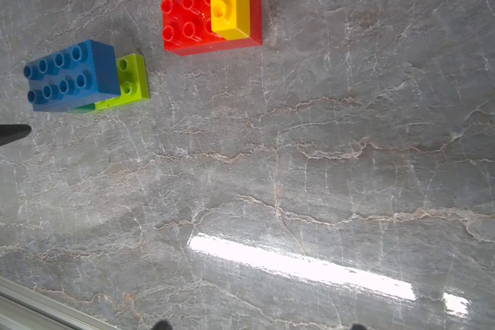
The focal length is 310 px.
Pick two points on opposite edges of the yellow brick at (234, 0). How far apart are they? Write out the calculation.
Real size ≈ 2.3 cm
Opposite edges: (210, 1), (249, 0)
Apparent size = √((249 - 210)² + (1 - 0)²) = 39 px
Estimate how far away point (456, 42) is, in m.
0.160
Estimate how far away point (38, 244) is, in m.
0.303
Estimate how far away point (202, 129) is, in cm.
22.1
